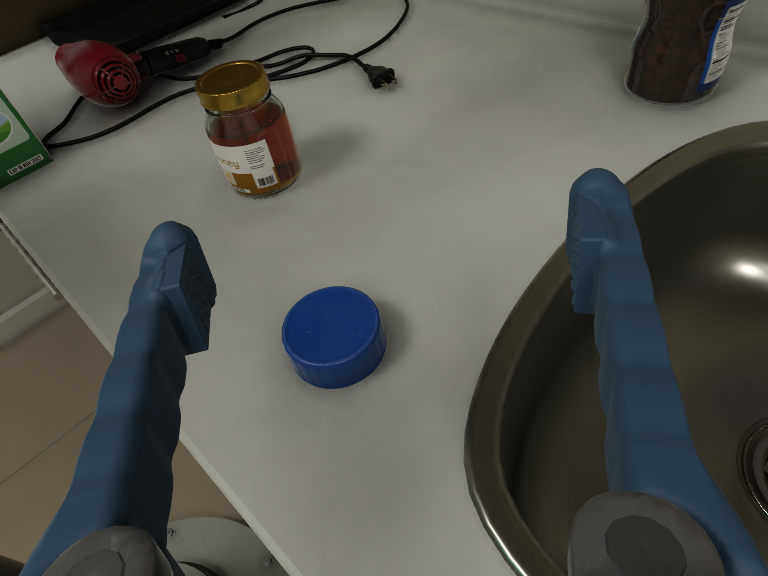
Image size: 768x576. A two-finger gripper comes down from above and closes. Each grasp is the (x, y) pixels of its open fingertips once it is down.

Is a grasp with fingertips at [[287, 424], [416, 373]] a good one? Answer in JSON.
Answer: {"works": false, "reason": "slips"}

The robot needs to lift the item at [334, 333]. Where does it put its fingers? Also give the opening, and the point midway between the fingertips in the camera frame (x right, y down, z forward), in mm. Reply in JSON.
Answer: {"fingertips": [[275, 364], [397, 319]], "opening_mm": 86, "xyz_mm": [-31, 36, 331]}

